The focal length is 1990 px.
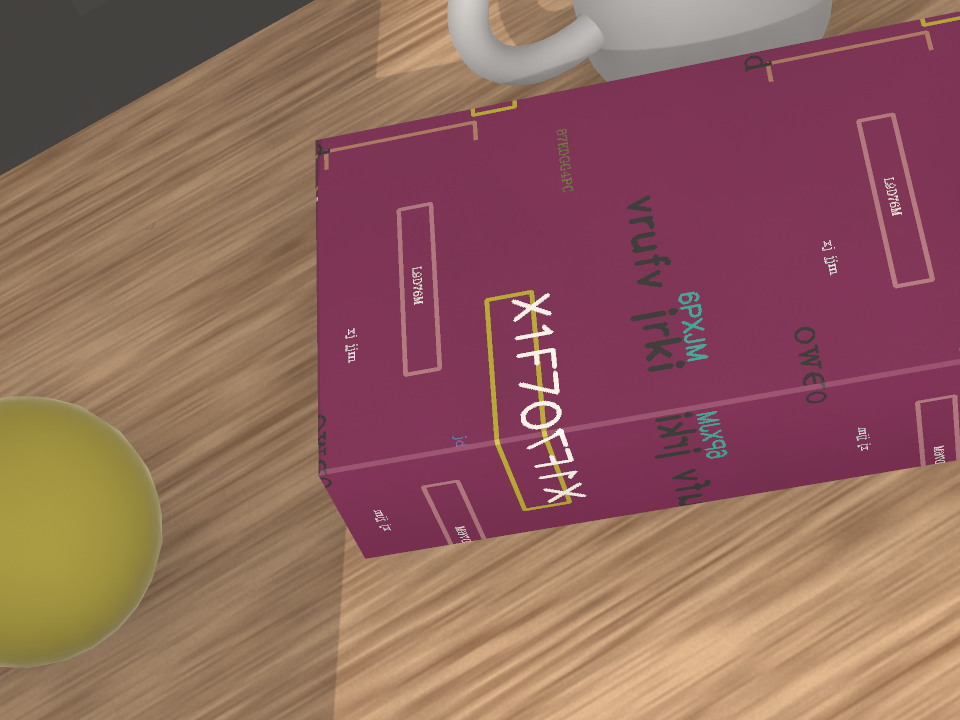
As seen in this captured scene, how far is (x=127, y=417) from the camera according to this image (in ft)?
1.64

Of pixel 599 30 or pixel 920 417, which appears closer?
pixel 920 417

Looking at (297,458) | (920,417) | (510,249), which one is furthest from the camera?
(297,458)

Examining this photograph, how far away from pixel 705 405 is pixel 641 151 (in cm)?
7.2

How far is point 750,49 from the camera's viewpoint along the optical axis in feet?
1.64

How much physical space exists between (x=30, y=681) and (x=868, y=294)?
0.688 ft

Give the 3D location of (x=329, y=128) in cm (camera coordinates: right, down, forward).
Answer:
(-4.1, -6.3, 53.9)

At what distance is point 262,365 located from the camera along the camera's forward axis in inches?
19.62

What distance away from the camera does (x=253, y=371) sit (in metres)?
0.50

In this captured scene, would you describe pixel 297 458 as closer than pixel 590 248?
No

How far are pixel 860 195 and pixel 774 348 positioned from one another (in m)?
0.04

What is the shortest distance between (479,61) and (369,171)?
41mm

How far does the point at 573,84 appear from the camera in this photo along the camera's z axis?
528 mm

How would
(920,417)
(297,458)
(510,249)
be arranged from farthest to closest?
(297,458) > (510,249) > (920,417)

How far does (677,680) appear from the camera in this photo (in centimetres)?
42.4

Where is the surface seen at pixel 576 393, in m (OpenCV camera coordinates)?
(0.021, 0.007, 0.424)

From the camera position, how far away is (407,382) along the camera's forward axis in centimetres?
43.6

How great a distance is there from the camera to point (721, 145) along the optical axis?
0.45 metres

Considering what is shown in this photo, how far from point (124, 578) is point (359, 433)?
6.1 centimetres

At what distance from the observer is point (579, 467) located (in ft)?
1.42

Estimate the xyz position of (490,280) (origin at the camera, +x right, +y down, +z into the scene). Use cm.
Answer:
(0.2, -1.8, 44.7)

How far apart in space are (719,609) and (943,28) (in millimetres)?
144

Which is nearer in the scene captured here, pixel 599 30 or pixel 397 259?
pixel 397 259
